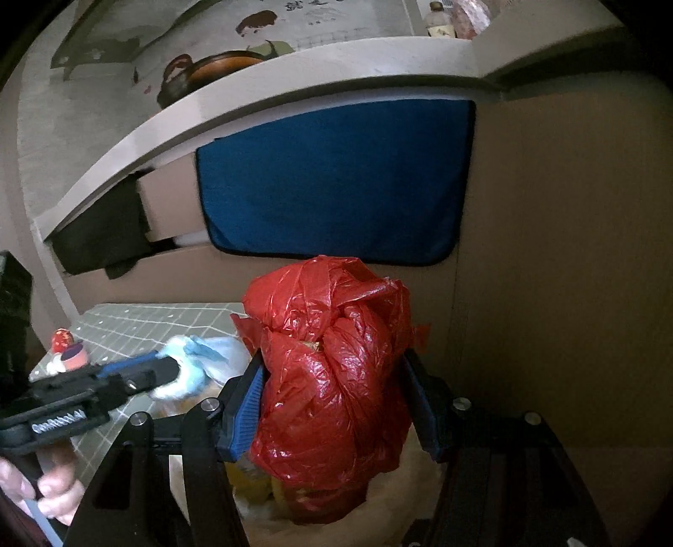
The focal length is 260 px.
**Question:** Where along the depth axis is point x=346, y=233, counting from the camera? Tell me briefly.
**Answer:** Point x=346, y=233 has a depth from the camera of 0.331 m.

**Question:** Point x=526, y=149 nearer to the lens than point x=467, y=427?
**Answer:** no

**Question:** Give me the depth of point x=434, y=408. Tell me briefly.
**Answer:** From where the picture was taken, point x=434, y=408 is about 0.072 m away.

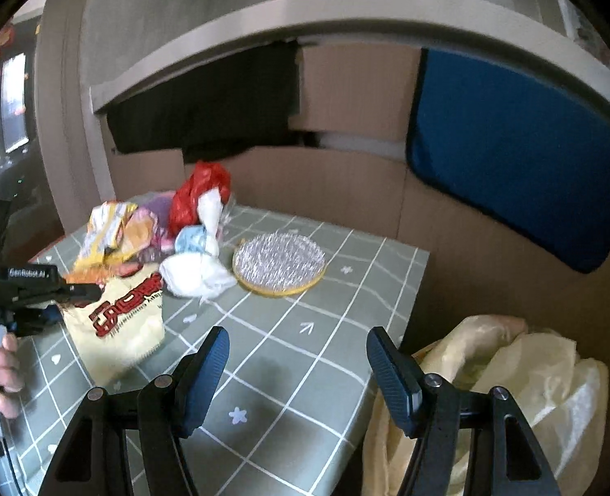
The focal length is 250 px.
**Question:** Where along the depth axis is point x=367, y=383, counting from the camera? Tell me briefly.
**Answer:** Point x=367, y=383 has a depth from the camera of 0.175 m.

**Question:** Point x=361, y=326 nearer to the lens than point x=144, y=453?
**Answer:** no

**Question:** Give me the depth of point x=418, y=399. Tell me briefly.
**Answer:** From where the picture was taken, point x=418, y=399 is about 0.064 m away.

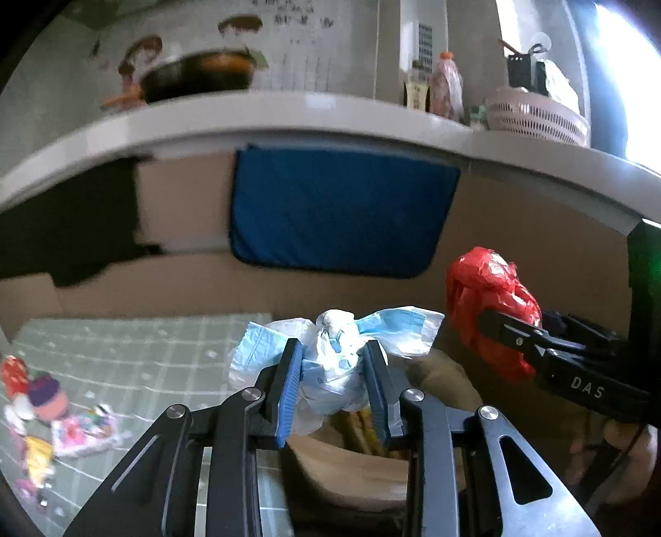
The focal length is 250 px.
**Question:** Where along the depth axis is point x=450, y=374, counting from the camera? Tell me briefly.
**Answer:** Point x=450, y=374 has a depth from the camera of 0.289 m.

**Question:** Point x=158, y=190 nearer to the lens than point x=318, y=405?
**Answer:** no

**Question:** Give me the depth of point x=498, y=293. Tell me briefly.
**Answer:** From where the picture was taken, point x=498, y=293 is about 0.137 m away.

